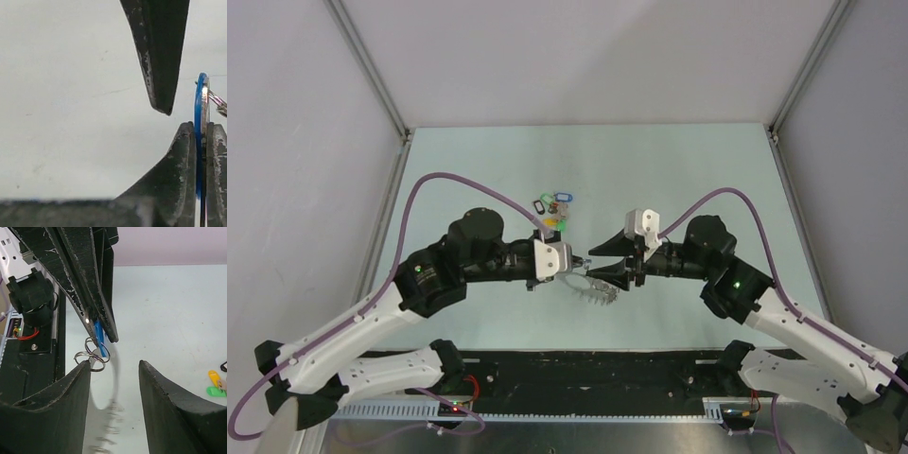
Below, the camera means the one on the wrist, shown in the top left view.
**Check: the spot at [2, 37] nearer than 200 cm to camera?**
yes

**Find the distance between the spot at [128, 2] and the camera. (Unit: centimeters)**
15.0 cm

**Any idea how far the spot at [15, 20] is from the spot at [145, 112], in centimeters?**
32.1 cm

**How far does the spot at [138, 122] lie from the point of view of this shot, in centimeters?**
52.1 cm

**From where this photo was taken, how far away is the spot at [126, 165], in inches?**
20.1 in

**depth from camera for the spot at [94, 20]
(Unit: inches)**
24.3 in

